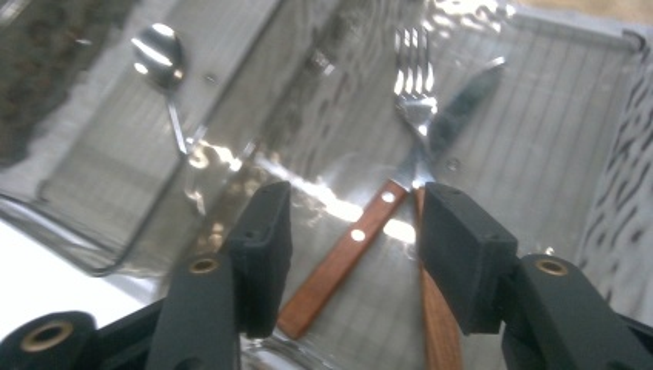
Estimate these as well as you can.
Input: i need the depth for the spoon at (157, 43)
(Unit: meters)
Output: 0.237 meters.
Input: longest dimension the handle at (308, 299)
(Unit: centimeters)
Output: 9.9 centimeters.
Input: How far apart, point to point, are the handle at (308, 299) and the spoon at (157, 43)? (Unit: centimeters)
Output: 20.5 centimeters.
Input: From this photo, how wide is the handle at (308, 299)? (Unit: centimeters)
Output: 1.5 centimeters.
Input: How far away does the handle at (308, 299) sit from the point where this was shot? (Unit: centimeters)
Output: 17.2 centimeters.
